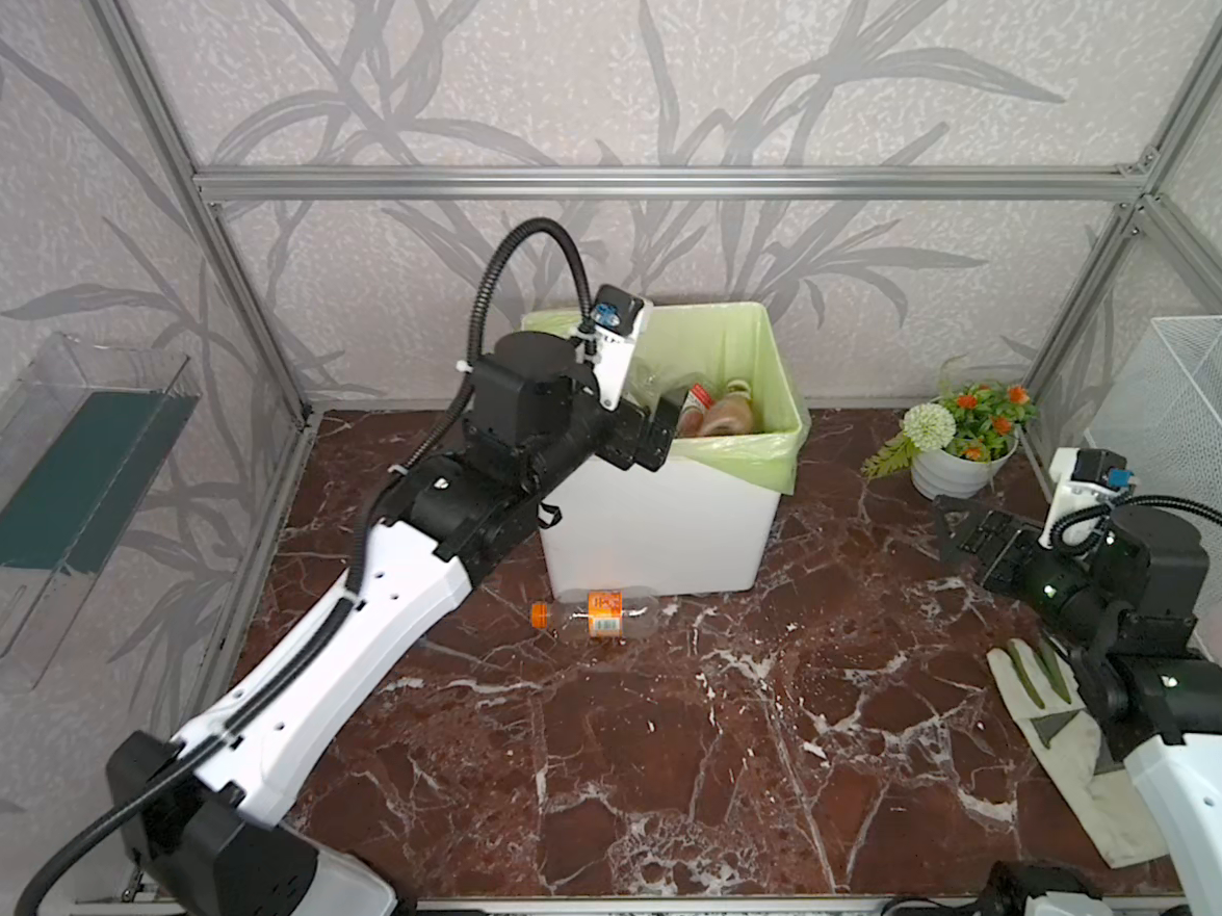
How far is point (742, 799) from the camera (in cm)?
85.2
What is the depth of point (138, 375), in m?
0.90
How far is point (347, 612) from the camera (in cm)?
45.8
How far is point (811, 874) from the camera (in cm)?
80.2
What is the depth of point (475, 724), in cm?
91.1
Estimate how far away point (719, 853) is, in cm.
81.5
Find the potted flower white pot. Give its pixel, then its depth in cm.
(934, 440), 100.2 cm
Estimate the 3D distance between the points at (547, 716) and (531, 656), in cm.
8.1
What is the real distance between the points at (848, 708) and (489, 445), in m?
0.61
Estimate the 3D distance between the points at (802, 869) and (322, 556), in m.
0.72
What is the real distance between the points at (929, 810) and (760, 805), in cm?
18.7
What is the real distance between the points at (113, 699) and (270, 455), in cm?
46.5
